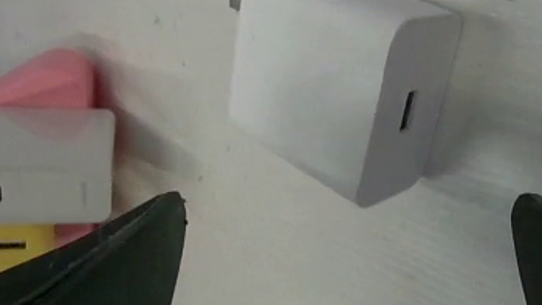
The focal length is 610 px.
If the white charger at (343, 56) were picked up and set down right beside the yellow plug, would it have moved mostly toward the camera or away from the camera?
away from the camera
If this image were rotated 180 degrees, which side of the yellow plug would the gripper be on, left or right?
left
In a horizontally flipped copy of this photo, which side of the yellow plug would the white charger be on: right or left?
left
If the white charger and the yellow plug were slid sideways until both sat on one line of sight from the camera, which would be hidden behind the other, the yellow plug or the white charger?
the yellow plug
